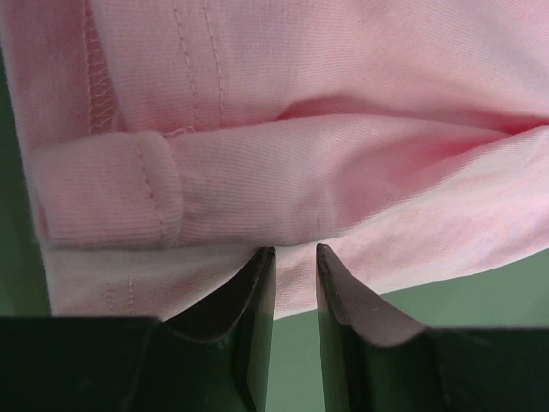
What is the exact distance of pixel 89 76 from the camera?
82mm

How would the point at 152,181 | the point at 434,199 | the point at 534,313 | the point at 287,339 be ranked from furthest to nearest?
the point at 534,313, the point at 287,339, the point at 434,199, the point at 152,181

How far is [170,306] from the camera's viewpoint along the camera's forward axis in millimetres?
135

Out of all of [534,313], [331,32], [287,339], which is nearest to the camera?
[331,32]

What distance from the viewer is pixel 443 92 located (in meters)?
0.126

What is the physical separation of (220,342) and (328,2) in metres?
0.073

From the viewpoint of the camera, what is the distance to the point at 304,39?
0.083 meters

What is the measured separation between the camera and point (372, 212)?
0.106 m

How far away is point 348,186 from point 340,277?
26 mm

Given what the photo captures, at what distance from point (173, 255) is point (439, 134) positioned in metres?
0.100

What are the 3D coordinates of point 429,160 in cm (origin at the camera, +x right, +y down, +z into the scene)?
(5.3, -1.5, 12.6)

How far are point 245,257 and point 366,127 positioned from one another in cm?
6.2

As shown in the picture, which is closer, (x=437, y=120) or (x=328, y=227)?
(x=328, y=227)

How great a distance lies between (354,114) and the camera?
10.6 cm

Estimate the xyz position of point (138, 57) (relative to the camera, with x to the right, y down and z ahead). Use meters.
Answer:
(-0.024, -0.026, 0.068)

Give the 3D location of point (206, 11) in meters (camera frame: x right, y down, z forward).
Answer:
(-0.013, -0.037, 0.072)

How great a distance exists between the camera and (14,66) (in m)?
0.076

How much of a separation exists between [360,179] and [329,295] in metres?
0.036

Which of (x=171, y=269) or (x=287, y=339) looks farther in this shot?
(x=287, y=339)

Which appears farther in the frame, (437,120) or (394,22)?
(437,120)

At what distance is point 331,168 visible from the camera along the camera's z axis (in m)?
0.103

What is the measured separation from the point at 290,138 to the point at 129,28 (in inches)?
1.56

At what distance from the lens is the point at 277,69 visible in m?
0.083
